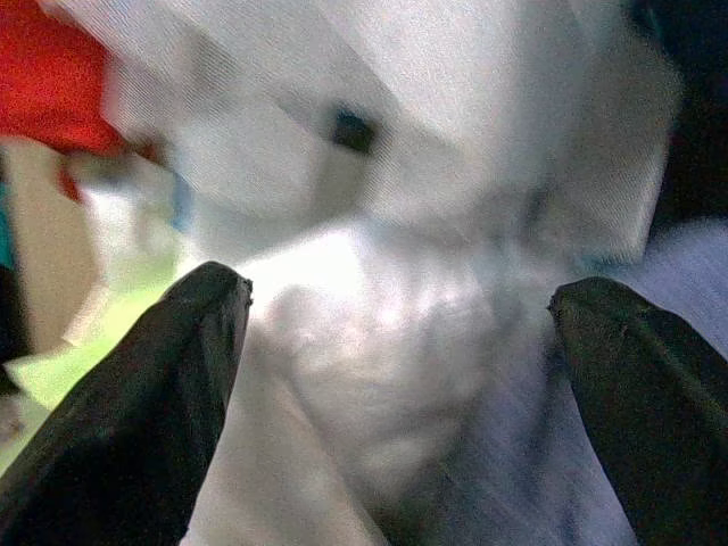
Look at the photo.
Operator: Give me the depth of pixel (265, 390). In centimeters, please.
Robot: Approximately 12.2 cm.
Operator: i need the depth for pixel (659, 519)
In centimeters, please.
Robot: I'd say 6.8 cm.
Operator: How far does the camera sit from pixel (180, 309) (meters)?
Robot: About 0.073 m.
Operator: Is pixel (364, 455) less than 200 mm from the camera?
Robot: yes
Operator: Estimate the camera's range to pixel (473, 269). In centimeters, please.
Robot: 14.2 cm.
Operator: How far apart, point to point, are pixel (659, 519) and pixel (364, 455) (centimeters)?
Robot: I'd say 8.8 cm.
